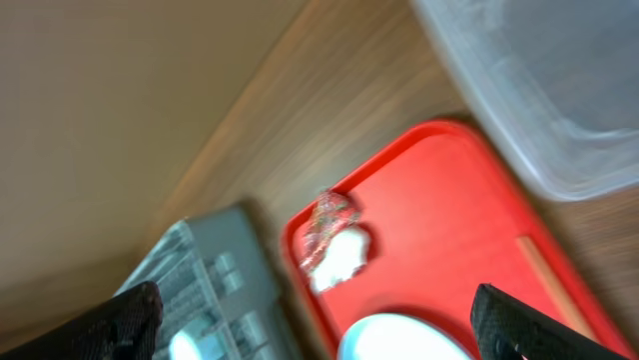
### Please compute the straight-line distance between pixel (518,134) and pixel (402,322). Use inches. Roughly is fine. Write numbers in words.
Nine inches.

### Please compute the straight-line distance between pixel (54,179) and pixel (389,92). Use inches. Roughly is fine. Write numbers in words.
Nineteen inches.

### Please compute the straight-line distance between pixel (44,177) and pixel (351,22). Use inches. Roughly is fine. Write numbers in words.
Nineteen inches.

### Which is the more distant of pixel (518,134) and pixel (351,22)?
Pixel (351,22).

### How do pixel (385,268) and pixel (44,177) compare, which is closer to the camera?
Pixel (385,268).

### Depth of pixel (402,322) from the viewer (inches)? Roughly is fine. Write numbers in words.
Fourteen inches.

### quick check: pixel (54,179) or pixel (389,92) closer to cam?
Pixel (389,92).

